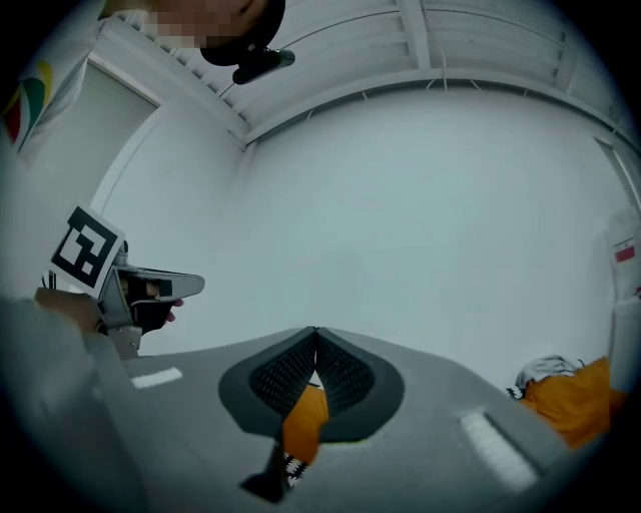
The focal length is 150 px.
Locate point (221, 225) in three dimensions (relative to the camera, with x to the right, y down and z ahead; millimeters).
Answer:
(-818, -224, 1125)

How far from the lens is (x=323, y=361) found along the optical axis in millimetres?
94

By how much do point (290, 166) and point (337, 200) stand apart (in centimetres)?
50.7

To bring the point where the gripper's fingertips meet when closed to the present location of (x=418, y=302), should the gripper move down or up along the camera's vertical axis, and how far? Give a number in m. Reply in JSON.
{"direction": "down", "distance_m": 0.125}

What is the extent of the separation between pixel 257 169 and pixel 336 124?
0.732 meters

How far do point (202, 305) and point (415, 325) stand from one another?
51.62 inches

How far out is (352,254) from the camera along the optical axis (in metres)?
0.636

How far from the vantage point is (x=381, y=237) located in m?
0.600

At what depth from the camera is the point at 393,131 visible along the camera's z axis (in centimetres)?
69.5

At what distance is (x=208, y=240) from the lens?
3.441 ft

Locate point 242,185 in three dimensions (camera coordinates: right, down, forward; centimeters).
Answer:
(-67.3, -58.5, 117.8)

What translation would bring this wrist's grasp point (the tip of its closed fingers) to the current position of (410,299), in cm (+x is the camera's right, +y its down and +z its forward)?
(33.6, 11.6, 38.7)

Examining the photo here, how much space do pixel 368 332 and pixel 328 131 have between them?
1246mm

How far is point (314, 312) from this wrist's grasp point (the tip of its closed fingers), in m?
0.577

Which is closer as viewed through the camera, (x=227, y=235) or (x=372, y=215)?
(x=372, y=215)

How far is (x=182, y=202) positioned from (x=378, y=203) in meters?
1.293

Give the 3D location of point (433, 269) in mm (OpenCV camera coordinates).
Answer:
(415, 59, 480)

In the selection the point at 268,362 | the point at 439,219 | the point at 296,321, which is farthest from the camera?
the point at 296,321

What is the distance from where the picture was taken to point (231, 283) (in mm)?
936

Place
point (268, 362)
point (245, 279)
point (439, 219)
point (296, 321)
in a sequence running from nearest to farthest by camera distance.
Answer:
point (268, 362)
point (439, 219)
point (296, 321)
point (245, 279)

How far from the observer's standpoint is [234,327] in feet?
2.733

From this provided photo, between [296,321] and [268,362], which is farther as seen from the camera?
[296,321]

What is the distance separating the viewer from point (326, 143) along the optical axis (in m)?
0.889

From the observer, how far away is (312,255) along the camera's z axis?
72.0 cm

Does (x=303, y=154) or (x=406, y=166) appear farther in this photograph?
(x=303, y=154)

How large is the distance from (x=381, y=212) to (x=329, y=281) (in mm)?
375

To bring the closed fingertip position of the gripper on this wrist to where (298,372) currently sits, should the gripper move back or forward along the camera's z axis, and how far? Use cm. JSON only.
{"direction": "back", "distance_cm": 2.3}
